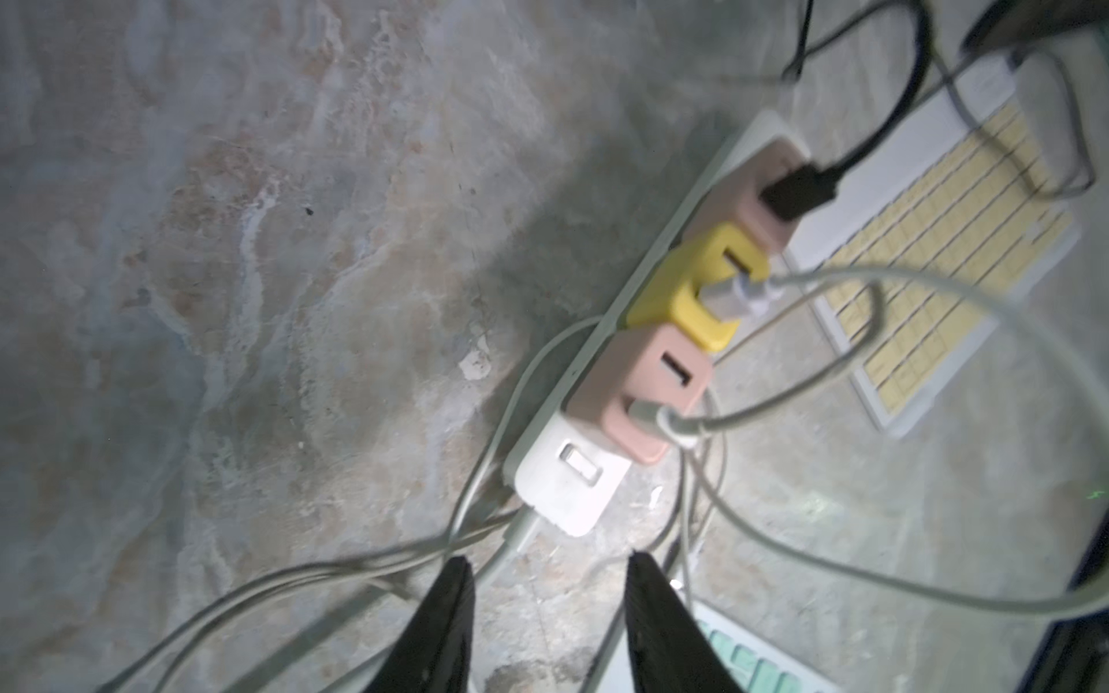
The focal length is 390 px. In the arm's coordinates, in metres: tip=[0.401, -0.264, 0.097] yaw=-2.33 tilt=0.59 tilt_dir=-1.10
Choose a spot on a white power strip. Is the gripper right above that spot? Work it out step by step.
White power strip: pixel (564, 479)
Spot straight below the gripper: (505, 485)
Offset right in the picture ≈ 0.020 m
Offset up in the picture ≈ 0.008 m
Picture right, in the arm's axes = (cos(yaw), sin(yaw)) = (cos(-2.33), sin(-2.33)) = (-0.688, -0.725)
Picture up, in the arm's axes = (-sin(yaw), cos(yaw)) = (0.725, -0.688)
Move = offset right × picture right + offset up × picture up = 0.020 × (-0.688, -0.725) + 0.008 × (0.725, -0.688) = (-0.008, -0.020) m
Target = tip + move = (0.401, -0.264) + (-0.008, -0.020) = (0.393, -0.284) m
Length of the move = √((-0.008)² + (-0.020)²) = 0.022 m
Lined up (within 0.02 m)? 0.022 ≥ 0.02, so no
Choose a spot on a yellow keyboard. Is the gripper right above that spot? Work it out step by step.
Yellow keyboard: pixel (936, 251)
Spot straight below the gripper: (505, 485)
Offset right in the picture ≈ 0.286 m
Offset up in the picture ≈ 0.127 m
Picture right, in the arm's axes = (cos(yaw), sin(yaw)) = (cos(-2.33), sin(-2.33)) = (-0.688, -0.725)
Picture up, in the arm's axes = (-sin(yaw), cos(yaw)) = (0.725, -0.688)
Move = offset right × picture right + offset up × picture up = 0.286 × (-0.688, -0.725) + 0.127 × (0.725, -0.688) = (-0.105, -0.295) m
Target = tip + move = (0.401, -0.264) + (-0.105, -0.295) = (0.296, -0.559) m
Length of the move = √((-0.105)² + (-0.295)²) = 0.313 m
Lined up (within 0.02 m)? 0.313 ≥ 0.02, so no
